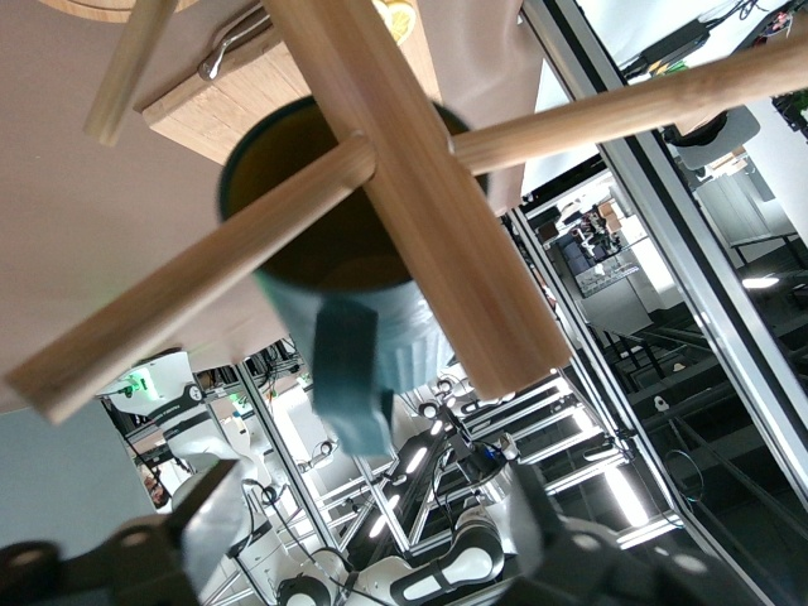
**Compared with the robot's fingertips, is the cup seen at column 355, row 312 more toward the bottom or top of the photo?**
The cup seen at column 355, row 312 is nearer the top of the photo than the robot's fingertips.

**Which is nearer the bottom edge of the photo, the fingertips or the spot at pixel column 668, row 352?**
The fingertips are closer to the bottom edge than the spot at pixel column 668, row 352.

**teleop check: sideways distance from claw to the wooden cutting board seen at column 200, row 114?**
Around 16.3 centimetres to the left.

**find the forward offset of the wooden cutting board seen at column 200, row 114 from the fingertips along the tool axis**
The wooden cutting board seen at column 200, row 114 is 25.9 centimetres ahead.

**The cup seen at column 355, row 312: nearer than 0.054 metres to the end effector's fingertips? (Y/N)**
N.

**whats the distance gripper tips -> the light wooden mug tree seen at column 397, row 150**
I estimate 11.2 centimetres.

